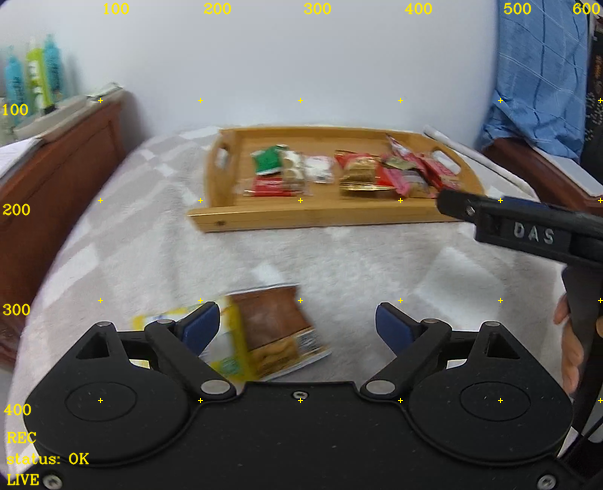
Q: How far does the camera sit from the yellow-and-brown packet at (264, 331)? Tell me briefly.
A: Its depth is about 19.2 centimetres.
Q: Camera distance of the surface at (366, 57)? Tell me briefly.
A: The camera is 54.6 centimetres from the surface at (366, 57).
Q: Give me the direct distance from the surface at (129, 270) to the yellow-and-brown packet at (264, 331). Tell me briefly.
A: ~16.1 centimetres
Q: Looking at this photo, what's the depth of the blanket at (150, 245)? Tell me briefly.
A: Maybe 26.9 centimetres.
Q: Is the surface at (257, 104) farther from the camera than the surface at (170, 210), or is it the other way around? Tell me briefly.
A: I think the surface at (257, 104).
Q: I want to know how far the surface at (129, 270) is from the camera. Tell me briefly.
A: Looks like 24.7 centimetres.
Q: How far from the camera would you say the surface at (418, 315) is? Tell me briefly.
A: 21.8 centimetres or so.
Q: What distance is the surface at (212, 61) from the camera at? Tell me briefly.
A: I'd estimate 51.8 centimetres.
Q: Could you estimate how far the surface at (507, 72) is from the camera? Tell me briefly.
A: Roughly 48.6 centimetres.
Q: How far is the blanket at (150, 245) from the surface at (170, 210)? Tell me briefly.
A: 5.5 centimetres or so.
